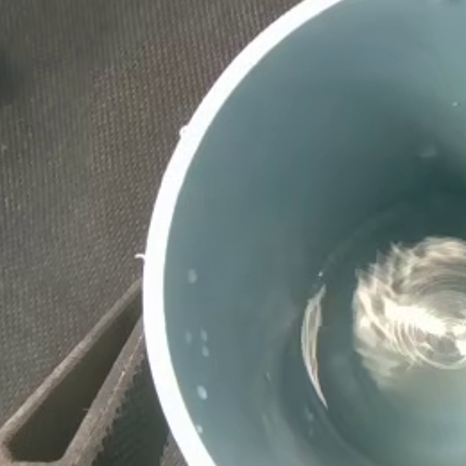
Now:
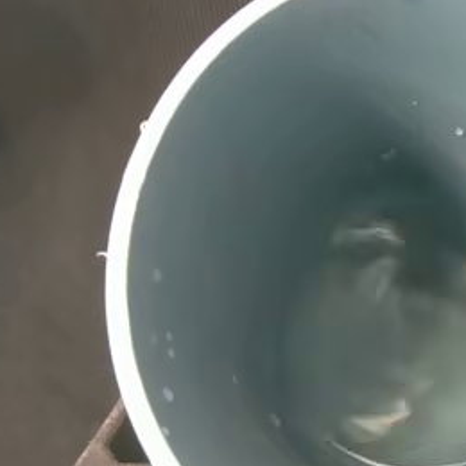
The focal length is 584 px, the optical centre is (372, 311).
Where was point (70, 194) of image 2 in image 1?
[87, 160]
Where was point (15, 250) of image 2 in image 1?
[21, 222]
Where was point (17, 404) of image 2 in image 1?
[13, 403]
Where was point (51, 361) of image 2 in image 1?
[55, 354]
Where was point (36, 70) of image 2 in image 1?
[56, 17]
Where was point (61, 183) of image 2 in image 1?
[77, 147]
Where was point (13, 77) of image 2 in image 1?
[29, 25]
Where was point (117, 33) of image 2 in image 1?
out of view
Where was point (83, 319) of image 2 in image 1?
[94, 307]
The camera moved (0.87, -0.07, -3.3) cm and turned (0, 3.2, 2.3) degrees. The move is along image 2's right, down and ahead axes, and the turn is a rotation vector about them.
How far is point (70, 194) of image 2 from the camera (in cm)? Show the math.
In image 1: (87, 160)
Lens distortion: small
Corrected for the turn = (87, 160) rotated by (0, -3.2, -2.3) degrees = (39, 168)
Shift in x = 39 - 70 = -31 px
Pixels from centre = 39 - 372 = -333 px
Depth = (focal length * move right - pixels from centre * move ahead) / shift = (584 * 0.87 - (-333) * (-3.3)) / (-31) = (508.08 - 1098.9) / (-31) = -590.82 / (-31) = 19.1 cm
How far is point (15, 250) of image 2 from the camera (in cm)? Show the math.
In image 1: (21, 222)
Lens distortion: small
Corrected for the turn = (21, 222) rotated by (0, -3.2, -2.3) degrees = (-28, 234)
Shift in x = -28 - 15 = -43 px
Pixels from centre = -28 - 372 = -400 px
Depth = (focal length * move right - pixels from centre * move ahead) / shift = (584 * 0.87 - (-400) * (-3.3)) / (-43) = (508.08 - 1320) / (-43) = -811.92 / (-43) = 18.9 cm
